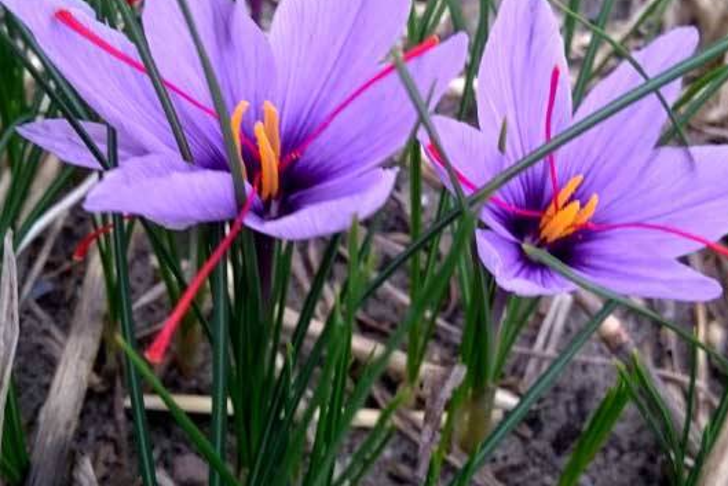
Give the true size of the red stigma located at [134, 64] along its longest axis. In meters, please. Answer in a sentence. Tip to tip, the red stigma located at [134, 64] measures about 0.030 m.
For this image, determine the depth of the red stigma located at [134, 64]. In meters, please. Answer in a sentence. The distance between the lens and the red stigma located at [134, 64] is 0.211 m.
